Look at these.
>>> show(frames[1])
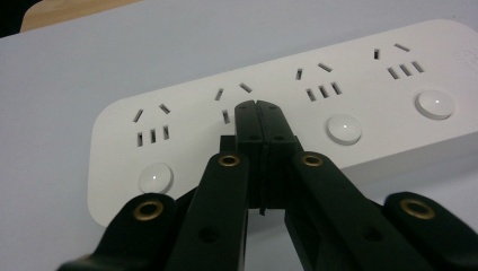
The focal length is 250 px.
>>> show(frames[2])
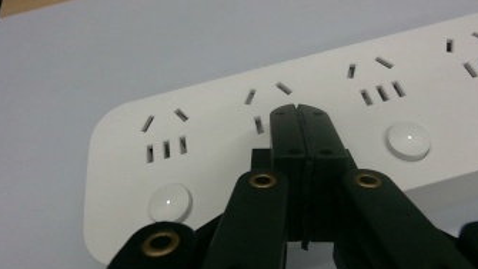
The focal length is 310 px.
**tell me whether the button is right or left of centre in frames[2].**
right

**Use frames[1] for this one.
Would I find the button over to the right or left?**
right

